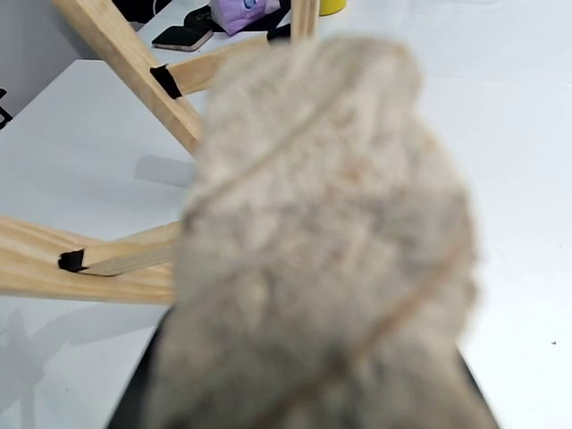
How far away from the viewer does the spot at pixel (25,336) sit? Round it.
29 centimeters.
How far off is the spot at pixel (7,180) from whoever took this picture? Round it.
43 centimeters.
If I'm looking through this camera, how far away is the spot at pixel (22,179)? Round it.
42 centimeters.
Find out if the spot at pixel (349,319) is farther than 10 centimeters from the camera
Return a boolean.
False
